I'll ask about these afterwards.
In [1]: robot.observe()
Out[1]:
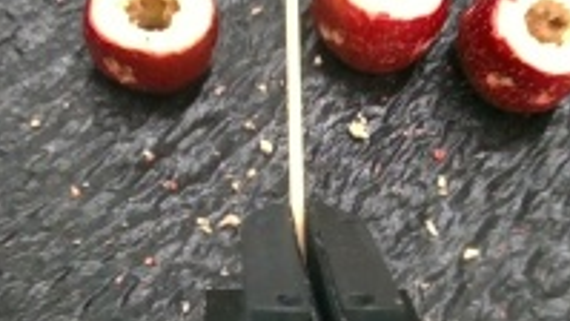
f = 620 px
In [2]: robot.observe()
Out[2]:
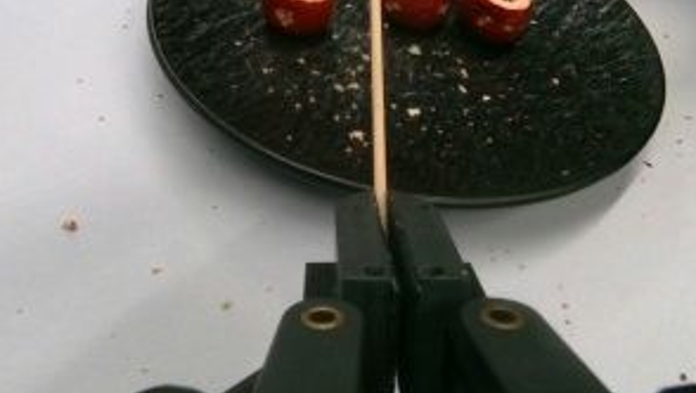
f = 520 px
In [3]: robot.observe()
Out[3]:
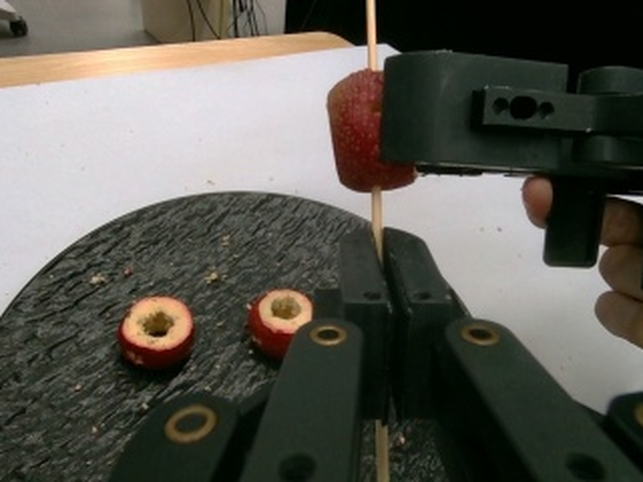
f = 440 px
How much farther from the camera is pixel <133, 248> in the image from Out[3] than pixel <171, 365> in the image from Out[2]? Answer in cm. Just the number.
8.2
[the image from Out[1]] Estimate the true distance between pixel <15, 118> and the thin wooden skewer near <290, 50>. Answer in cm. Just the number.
6.6
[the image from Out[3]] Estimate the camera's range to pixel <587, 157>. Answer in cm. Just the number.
9.3
